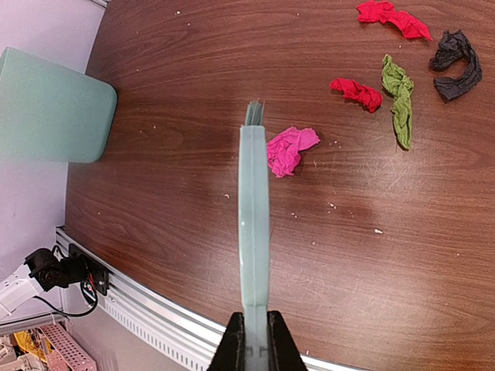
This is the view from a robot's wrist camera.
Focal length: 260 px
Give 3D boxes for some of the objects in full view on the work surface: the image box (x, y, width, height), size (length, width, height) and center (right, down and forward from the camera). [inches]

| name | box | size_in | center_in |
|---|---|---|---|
| green cloth | [382, 54, 32, 96] | [4.1, 1.3, 1.0] | [6.5, -3.7, 9.6] |
| red cloth | [329, 78, 54, 35] | [2.4, 1.1, 0.9] | [4.9, -4.1, 10.5] |

